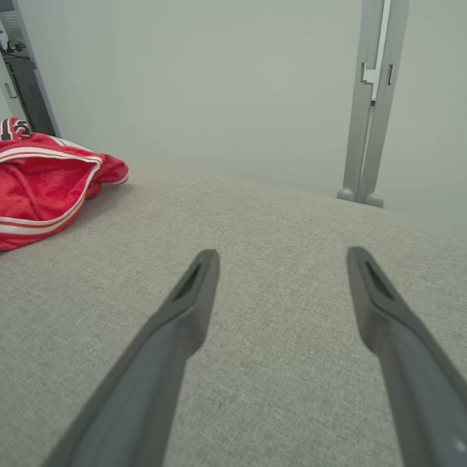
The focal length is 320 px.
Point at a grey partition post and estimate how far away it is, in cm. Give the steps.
Pixel: (364, 148)
Edge pixels: (353, 98), (391, 103)
Apparent size = √((391 − 353)² + (103 − 98)²) = 38 px
Real size ≈ 7.3 cm
Distance = focal length × real size ÷ apparent size = 320 × 7.3 ÷ 38 = 61.5 cm
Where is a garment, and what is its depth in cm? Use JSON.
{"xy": [13, 182], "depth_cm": 34.4}
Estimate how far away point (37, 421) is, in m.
0.18
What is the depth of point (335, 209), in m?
0.40
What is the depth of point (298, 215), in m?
0.37
